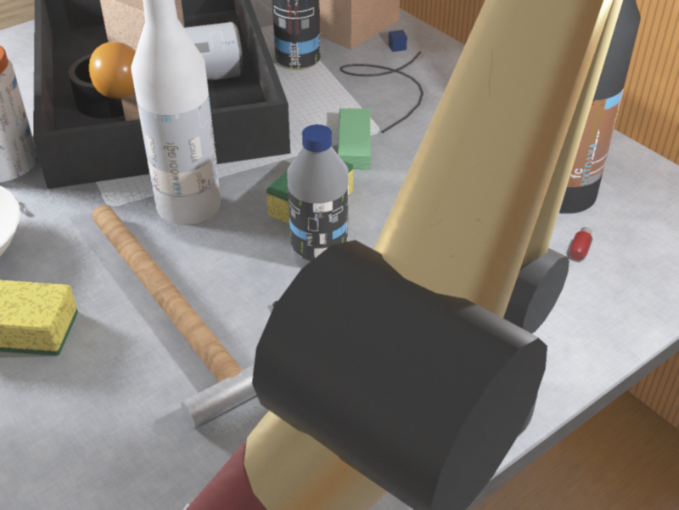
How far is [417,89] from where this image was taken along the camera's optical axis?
4.100 ft

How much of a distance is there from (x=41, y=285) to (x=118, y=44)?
1.170 feet

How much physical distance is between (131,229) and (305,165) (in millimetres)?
249

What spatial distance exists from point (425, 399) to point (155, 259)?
755mm

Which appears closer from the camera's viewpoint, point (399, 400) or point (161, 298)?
point (399, 400)

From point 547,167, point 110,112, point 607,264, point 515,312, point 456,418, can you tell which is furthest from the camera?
point 110,112

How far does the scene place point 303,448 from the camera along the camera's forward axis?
1.045 feet

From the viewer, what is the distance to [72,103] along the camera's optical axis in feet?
4.00

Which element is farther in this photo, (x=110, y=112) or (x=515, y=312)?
(x=110, y=112)

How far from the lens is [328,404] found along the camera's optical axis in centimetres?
29.4

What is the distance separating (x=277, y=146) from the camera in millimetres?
1127

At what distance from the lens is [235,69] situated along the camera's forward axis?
1.23m

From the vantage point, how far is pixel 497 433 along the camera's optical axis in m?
0.31

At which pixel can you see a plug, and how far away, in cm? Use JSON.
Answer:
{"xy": [580, 243], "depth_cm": 98.2}

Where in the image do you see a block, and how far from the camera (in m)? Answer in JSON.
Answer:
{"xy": [397, 41], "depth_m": 1.315}

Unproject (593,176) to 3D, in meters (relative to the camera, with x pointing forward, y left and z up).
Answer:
(1.022, -0.289, 0.089)

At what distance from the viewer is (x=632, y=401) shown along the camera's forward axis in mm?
1616

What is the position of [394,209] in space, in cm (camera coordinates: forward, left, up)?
(34.2, -2.1, 1.7)

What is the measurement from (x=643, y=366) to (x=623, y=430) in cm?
73.6
